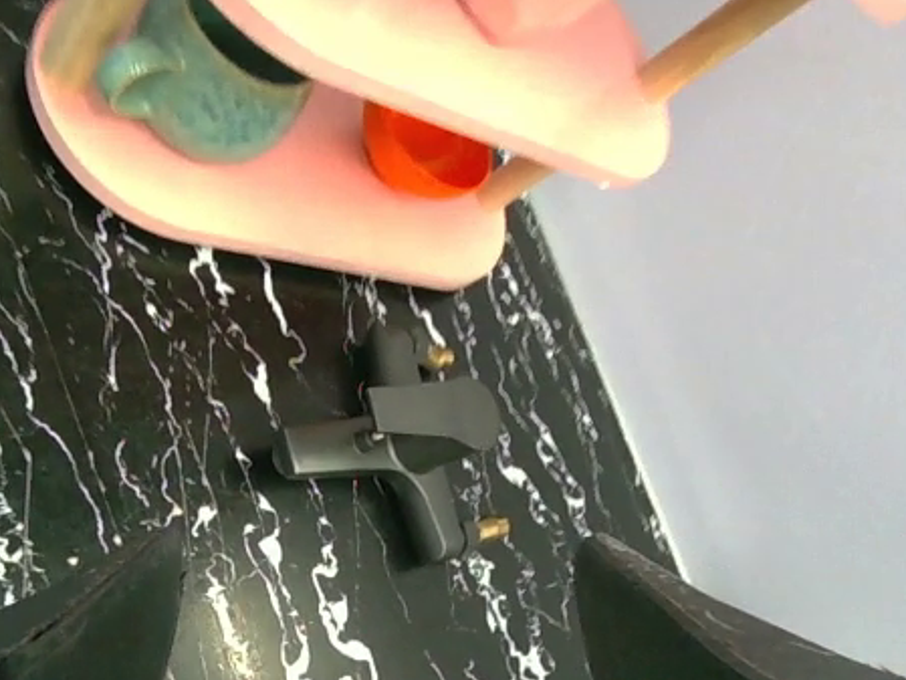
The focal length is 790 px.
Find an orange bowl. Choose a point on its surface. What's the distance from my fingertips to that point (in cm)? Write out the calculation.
Where the fingertips would meet: pixel (376, 549), depth: about 14.9 cm
Orange bowl: pixel (420, 158), depth: about 58.8 cm
Forward = object depth - fingertip depth = 58.8 - 14.9 = 43.9 cm
Right of the fingertips: about 2.8 cm
Down from the fingertips: about -23.6 cm
Straight-line distance = sqrt(forward^2 + right^2 + down^2) = sqrt(43.9^2 + 2.8^2 + (-23.6)^2) = 49.9 cm
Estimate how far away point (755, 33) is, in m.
0.503
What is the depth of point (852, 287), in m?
0.672
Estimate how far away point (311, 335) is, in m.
0.561
